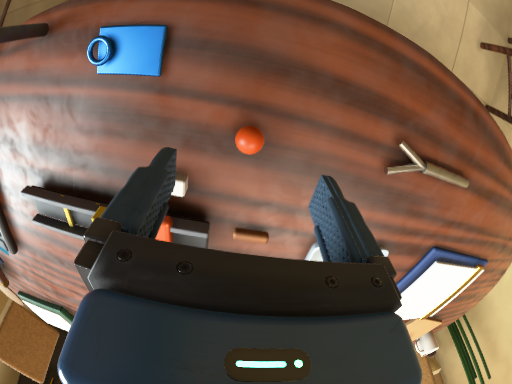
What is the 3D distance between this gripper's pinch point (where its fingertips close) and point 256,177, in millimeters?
90

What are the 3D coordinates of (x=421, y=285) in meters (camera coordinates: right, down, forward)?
(0.332, 0.188, 0.359)

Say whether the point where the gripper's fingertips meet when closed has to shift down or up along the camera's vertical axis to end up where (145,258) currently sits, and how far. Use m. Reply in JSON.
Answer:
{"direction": "down", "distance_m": 0.027}

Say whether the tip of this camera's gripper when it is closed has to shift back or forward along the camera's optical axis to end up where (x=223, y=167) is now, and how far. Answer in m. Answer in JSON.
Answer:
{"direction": "forward", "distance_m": 0.081}

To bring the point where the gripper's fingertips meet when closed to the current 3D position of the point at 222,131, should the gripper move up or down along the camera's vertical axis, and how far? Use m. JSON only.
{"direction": "up", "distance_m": 0.049}

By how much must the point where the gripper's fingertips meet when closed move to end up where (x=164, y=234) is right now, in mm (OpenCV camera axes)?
(-93, 54, 83)

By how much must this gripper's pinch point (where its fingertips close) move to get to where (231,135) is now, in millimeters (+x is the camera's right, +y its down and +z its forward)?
(-17, -45, 62)

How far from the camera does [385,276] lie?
7.0 centimetres

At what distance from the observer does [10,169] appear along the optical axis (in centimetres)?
21.7

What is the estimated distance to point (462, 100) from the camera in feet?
0.63

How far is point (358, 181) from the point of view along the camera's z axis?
24.8 cm

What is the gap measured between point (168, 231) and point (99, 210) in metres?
0.08

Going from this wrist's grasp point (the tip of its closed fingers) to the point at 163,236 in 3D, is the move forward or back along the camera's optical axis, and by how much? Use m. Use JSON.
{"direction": "forward", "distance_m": 0.085}

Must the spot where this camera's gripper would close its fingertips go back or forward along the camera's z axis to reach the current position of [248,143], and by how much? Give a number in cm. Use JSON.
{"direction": "forward", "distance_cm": 4.1}

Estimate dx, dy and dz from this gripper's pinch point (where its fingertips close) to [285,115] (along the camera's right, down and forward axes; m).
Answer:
(0.033, -0.062, 0.052)

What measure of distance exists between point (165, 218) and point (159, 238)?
2.8 cm

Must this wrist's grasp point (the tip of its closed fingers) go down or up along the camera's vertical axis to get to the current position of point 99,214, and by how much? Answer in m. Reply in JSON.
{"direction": "down", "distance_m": 0.032}

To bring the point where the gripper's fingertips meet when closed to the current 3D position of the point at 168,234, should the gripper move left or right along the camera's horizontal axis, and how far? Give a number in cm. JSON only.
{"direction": "left", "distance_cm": 8.9}

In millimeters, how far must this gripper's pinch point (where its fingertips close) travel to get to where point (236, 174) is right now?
88
